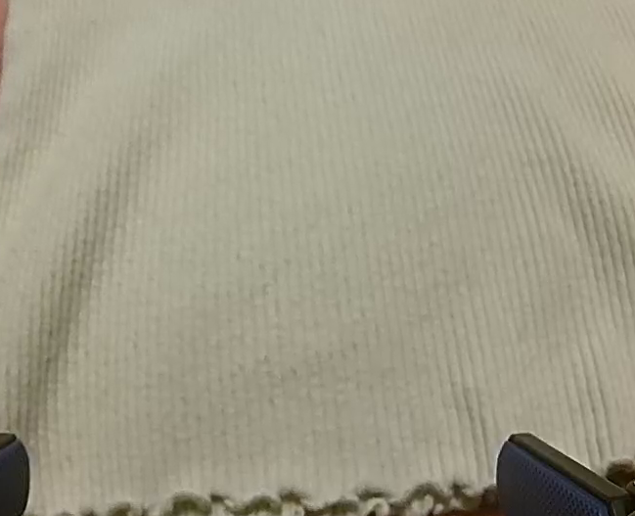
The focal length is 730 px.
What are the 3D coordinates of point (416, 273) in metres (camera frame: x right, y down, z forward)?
(0.034, 0.005, 0.251)

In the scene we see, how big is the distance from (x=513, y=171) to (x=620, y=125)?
5.3cm

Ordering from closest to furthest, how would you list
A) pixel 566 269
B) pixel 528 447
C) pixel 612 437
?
pixel 528 447 → pixel 612 437 → pixel 566 269

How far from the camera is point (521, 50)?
29.3 centimetres

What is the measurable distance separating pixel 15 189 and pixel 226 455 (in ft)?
0.434

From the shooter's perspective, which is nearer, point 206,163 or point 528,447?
point 528,447

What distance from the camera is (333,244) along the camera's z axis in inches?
10.02

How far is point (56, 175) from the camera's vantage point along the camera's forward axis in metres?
0.265

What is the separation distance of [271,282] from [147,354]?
0.048m

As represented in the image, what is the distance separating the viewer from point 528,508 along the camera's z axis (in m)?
0.129

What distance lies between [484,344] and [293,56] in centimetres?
13.8

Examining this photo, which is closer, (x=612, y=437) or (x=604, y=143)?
(x=612, y=437)

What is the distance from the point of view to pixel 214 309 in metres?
0.244

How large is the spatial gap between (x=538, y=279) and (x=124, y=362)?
146 millimetres

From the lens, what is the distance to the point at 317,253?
253 mm

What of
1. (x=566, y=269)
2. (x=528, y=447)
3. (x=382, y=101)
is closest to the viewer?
(x=528, y=447)

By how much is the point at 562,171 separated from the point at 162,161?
151 millimetres

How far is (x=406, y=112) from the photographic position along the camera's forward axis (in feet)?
0.915

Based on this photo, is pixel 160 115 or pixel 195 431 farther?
pixel 160 115

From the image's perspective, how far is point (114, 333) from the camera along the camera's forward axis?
24.1 centimetres

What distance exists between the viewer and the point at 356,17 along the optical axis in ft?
0.994

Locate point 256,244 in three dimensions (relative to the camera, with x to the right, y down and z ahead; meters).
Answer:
(-0.021, -0.005, 0.254)

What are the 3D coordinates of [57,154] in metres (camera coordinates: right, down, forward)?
(-0.101, -0.041, 0.271)
